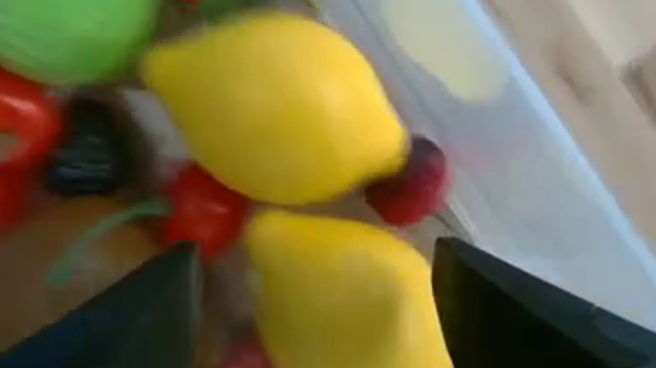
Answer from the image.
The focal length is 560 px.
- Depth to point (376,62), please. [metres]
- 0.156 m
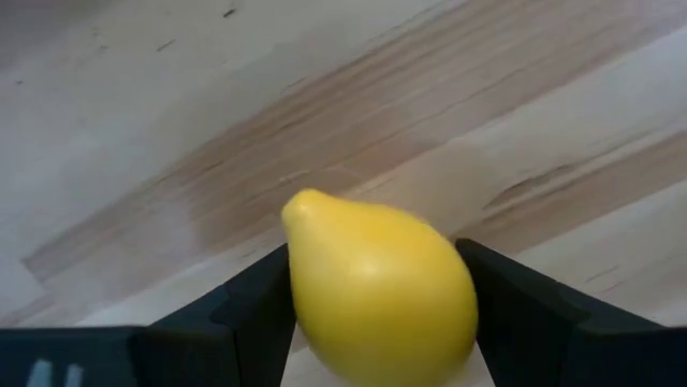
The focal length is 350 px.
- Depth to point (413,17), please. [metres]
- 0.094 m
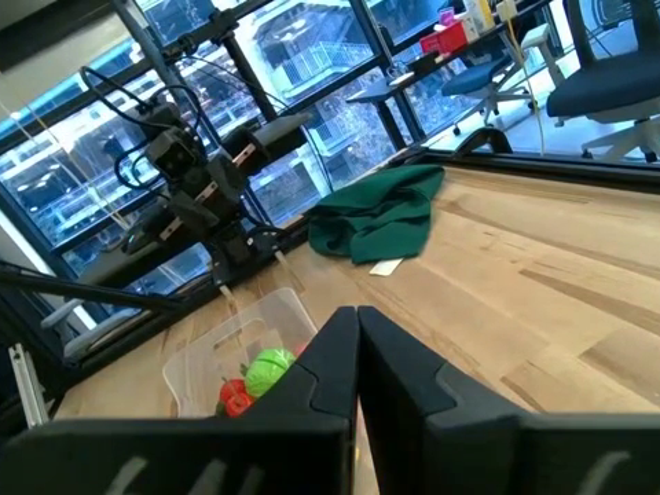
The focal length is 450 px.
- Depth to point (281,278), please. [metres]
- 0.692 m
